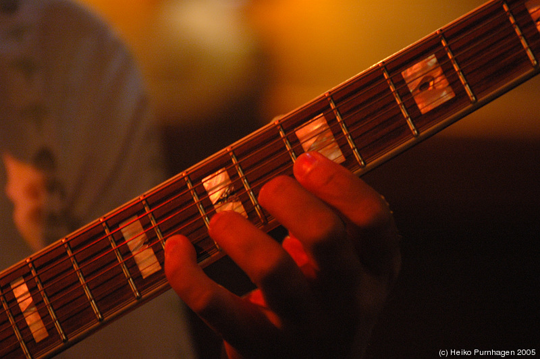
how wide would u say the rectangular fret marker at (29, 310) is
0.8 centimeters
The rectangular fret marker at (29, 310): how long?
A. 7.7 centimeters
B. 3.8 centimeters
B. 3.8 centimeters
